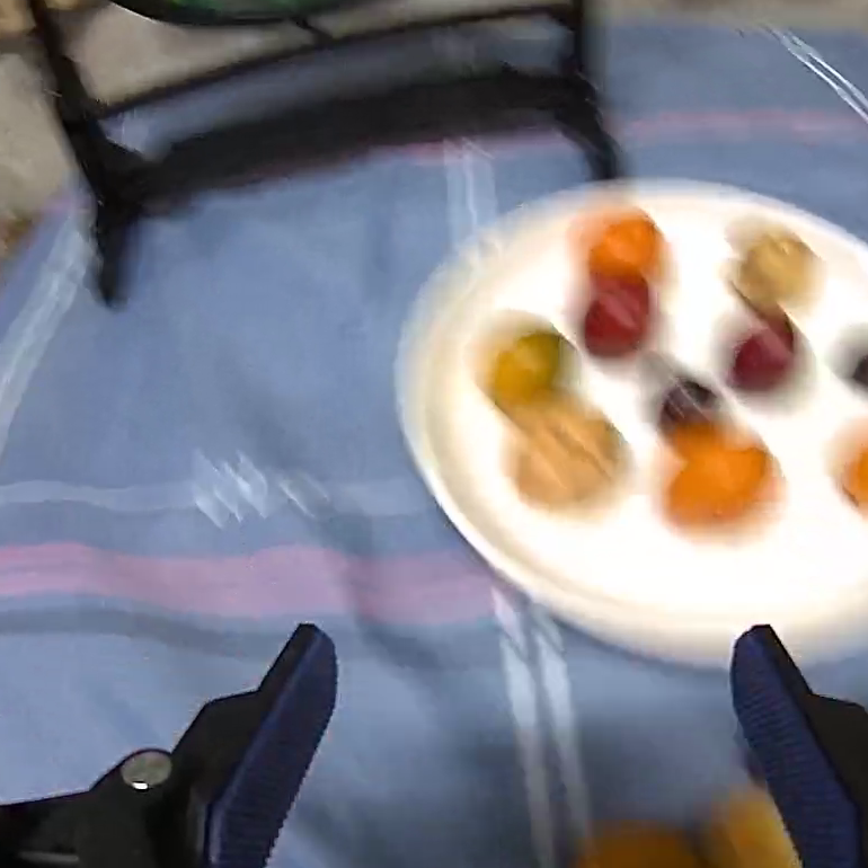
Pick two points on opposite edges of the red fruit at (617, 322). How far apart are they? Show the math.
Actual size: about 3.5 cm
Edges: (617, 279), (617, 357)
Apparent size = 357 - 279 = 78 px
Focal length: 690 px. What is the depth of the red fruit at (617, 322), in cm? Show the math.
Distance = focal length * actual size / apparent size = 690 * 3.5 / 78 = 31.0 cm
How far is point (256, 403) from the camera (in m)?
0.321
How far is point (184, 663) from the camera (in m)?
0.243
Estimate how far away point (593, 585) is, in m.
0.250
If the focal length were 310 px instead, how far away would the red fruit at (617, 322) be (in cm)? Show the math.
Distance = focal length * actual size / apparent size = 310 * 3.5 / 78 = 13.9 cm
